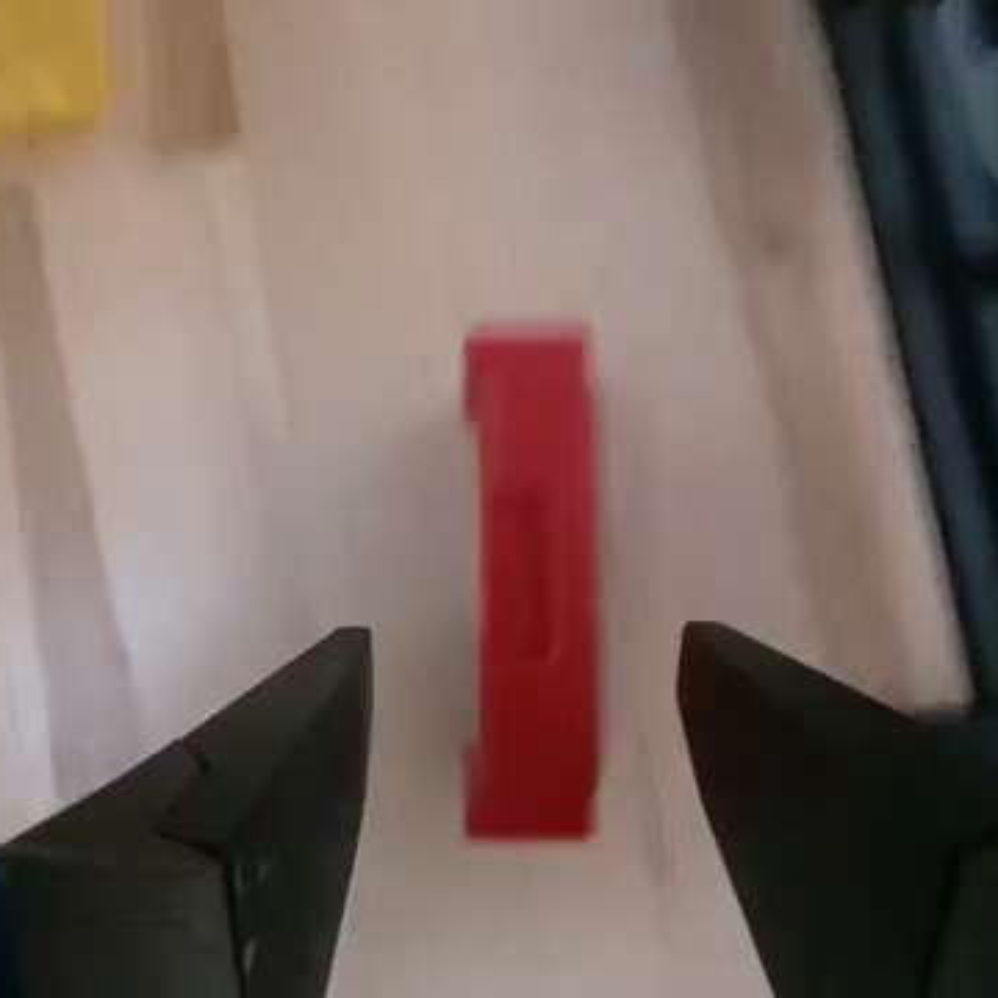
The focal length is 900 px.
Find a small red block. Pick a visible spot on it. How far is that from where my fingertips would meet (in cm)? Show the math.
Where the fingertips would meet: pixel (538, 665), depth ≈ 11.0 cm
Small red block: pixel (530, 566), depth ≈ 11.4 cm
Ahead = object depth - fingertip depth = 11.4 - 11.0 = 0.4 cm
Right of the fingertips ≈ -0.1 cm
Down from the fingertips ≈ -1.2 cm
Distance = sqrt(ahead^2 + right^2 + down^2) = sqrt(0.4^2 + (-0.1)^2 + (-1.2)^2) = 1.3 cm
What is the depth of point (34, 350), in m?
0.151
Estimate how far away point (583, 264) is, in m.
0.158
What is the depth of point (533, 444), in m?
0.116
